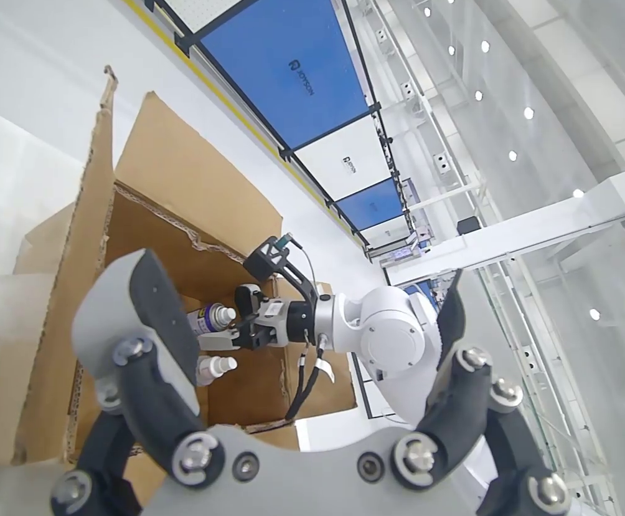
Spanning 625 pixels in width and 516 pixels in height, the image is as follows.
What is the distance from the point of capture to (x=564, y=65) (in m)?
3.915

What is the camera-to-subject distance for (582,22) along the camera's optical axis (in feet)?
11.977

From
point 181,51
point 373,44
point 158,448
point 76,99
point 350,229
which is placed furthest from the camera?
point 373,44

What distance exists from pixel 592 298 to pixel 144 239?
6.983m

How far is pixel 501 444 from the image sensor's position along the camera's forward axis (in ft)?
0.241

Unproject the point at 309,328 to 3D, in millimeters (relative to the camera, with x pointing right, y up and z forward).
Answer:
(-4, -92, 386)

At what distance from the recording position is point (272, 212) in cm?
54.0

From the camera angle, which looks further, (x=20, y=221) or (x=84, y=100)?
(x=84, y=100)

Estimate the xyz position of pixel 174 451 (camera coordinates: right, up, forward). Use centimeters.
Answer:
(-2.9, -4.1, 6.1)

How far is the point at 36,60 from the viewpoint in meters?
0.954

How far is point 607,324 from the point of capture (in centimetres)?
474.7

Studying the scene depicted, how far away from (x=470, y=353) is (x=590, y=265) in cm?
688.5

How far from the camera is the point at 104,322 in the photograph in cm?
8.0

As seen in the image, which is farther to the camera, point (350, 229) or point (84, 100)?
point (350, 229)

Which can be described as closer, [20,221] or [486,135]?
[20,221]

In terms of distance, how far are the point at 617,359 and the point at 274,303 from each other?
22.223ft

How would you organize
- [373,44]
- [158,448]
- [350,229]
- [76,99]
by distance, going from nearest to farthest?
[158,448] < [76,99] < [350,229] < [373,44]

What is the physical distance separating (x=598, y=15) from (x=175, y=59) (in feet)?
16.936

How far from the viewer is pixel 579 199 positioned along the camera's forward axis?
14.611 ft

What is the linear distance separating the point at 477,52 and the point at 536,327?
17.520 feet

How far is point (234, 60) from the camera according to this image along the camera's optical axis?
205.7 centimetres

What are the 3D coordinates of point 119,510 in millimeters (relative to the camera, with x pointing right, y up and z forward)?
(-43, -56, 61)

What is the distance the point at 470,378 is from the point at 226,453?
0.206 feet
